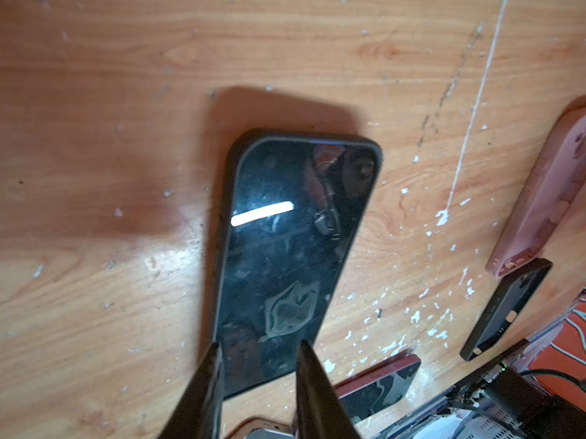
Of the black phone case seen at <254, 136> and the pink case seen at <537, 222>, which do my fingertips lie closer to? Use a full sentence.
From the fingertips, the nearer of the black phone case seen at <254, 136> and the pink case seen at <537, 222> is the black phone case.
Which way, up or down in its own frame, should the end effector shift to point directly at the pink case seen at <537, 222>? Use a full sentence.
For pointing at the pink case seen at <537, 222>, the required vertical shift in the gripper frame is down.
